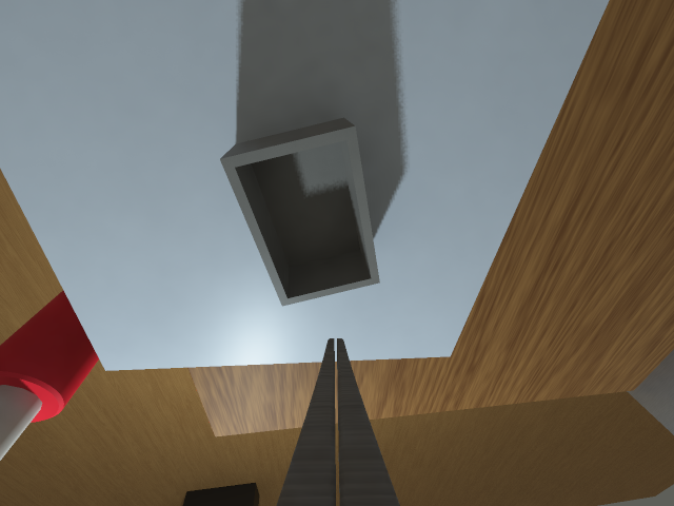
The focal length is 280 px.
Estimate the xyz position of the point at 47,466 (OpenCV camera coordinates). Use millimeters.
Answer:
(-1756, 1296, 1685)

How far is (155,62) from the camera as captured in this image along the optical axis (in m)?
0.18

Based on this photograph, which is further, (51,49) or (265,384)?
(265,384)

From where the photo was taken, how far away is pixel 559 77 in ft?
0.69

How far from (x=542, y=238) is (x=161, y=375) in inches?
66.12

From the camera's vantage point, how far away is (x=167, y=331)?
29.5 centimetres

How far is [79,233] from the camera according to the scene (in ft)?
0.75

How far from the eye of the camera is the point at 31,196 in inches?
8.30

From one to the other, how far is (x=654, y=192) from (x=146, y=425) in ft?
7.19

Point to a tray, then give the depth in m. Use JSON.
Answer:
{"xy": [306, 209], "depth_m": 0.239}

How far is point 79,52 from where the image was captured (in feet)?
0.56

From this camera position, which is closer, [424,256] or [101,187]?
[101,187]

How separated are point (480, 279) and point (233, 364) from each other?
30.4 cm

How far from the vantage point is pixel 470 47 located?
195 millimetres

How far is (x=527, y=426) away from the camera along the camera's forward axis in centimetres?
217.4

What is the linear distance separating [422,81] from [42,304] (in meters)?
1.56

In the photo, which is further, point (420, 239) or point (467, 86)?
point (420, 239)

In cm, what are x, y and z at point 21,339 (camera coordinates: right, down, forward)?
(-34.6, 9.5, 30.5)
